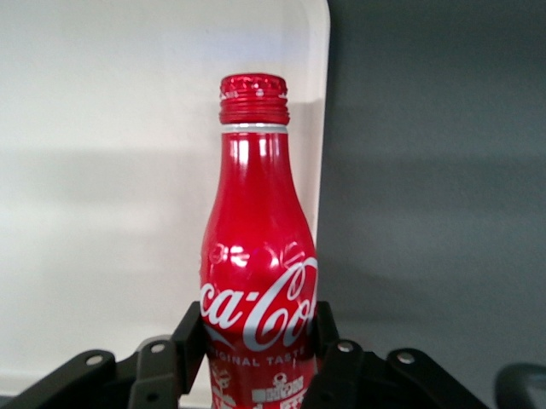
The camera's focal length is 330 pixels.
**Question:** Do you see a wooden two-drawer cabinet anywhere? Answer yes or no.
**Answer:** no

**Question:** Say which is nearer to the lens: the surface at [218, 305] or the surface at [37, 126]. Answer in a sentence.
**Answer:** The surface at [218, 305] is the nearer one.

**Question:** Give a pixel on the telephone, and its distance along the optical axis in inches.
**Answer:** This photo doesn't show any telephone.

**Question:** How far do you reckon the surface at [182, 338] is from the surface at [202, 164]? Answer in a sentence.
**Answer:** They're about 4.2 inches apart.

